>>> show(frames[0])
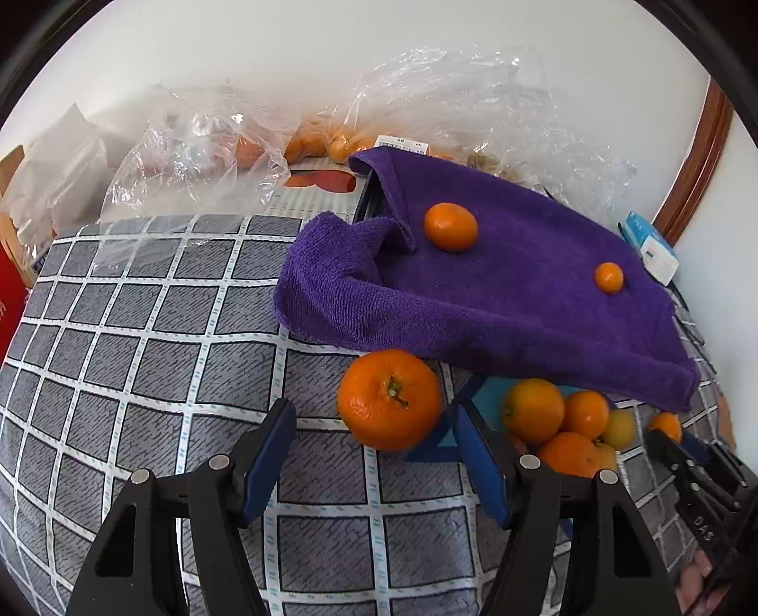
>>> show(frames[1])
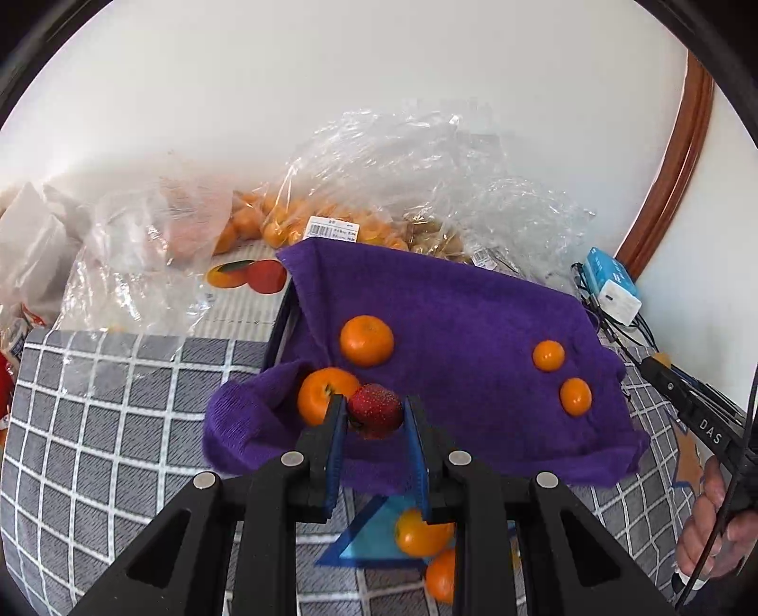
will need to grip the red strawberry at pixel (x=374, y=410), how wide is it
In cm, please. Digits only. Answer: 2.4
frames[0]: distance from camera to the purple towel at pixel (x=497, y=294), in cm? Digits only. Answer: 18.6
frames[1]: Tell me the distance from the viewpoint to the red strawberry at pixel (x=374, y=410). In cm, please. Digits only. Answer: 11.5
